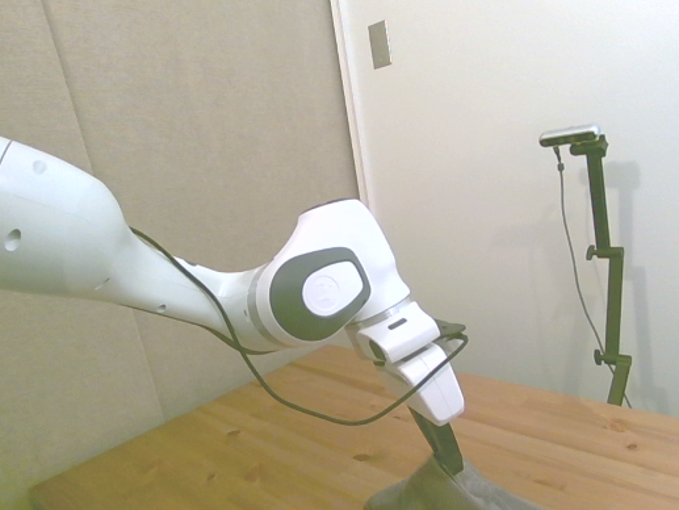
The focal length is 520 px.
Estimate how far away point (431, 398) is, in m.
0.52
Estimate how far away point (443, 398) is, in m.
0.52
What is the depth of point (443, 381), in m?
0.53
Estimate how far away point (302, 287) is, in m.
0.49
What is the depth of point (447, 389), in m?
0.53
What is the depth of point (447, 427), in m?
0.61
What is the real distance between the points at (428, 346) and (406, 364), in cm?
3.2
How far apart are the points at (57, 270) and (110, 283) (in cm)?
6.8
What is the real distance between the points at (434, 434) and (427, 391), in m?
0.11
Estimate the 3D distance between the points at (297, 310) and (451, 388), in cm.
17.3
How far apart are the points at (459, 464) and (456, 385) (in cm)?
15.0
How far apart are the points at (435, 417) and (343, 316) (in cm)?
13.9
